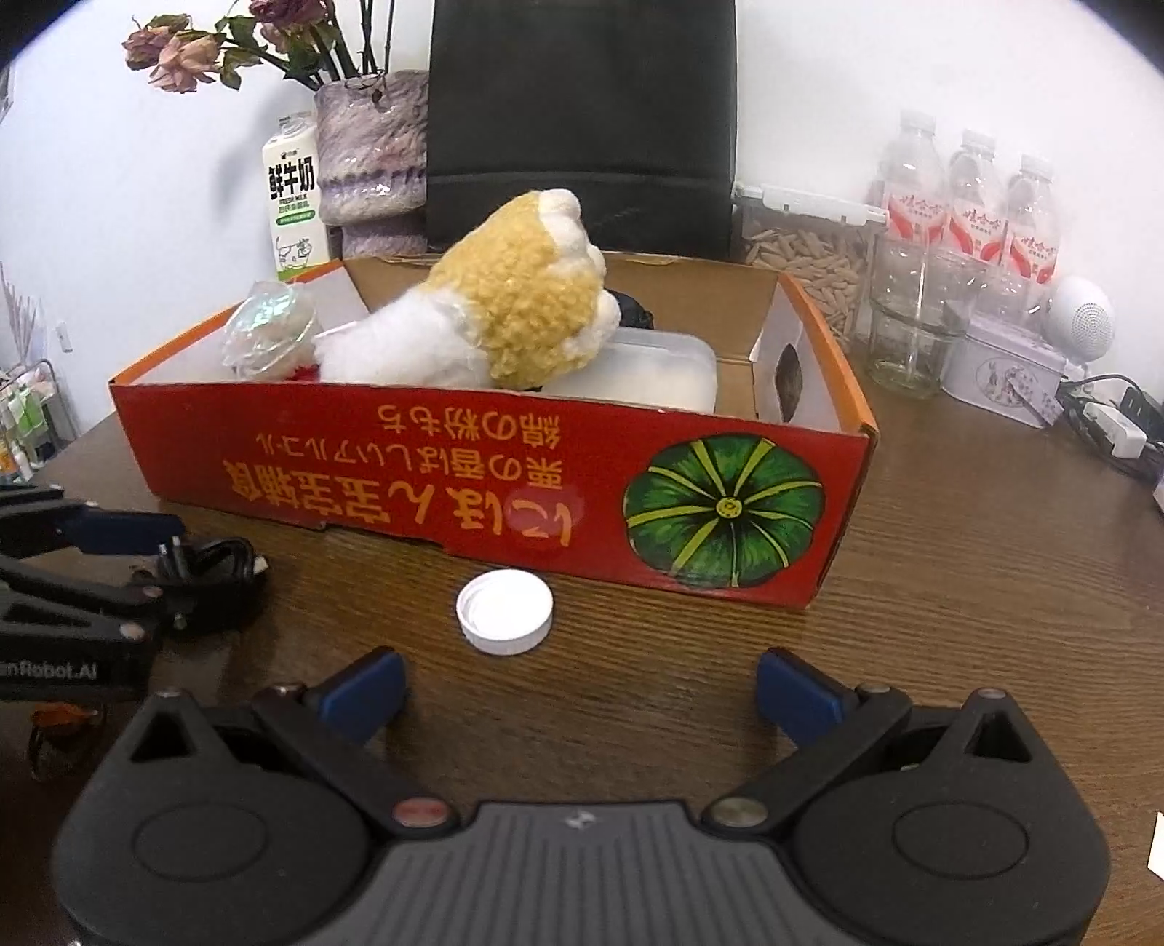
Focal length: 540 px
To fit around the white cap at [504, 612], the fingers should spread 31 millimetres.
In this image, the depth of the white cap at [504, 612] is roughly 169 millimetres.
